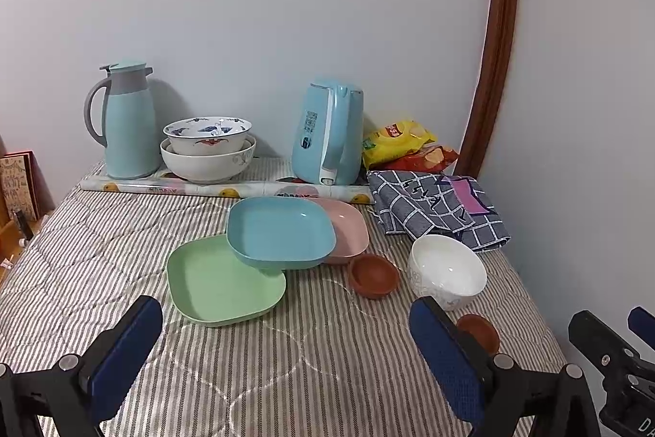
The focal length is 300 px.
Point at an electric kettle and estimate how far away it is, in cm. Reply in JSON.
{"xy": [330, 134], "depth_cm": 48.0}
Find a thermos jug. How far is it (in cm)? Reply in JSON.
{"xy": [128, 120], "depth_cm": 50.5}
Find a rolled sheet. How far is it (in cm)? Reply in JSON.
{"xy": [220, 190], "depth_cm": 52.9}
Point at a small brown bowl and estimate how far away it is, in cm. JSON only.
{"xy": [374, 275], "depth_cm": 39.8}
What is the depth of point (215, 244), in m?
0.406
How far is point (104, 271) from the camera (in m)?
0.364
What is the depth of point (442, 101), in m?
0.653
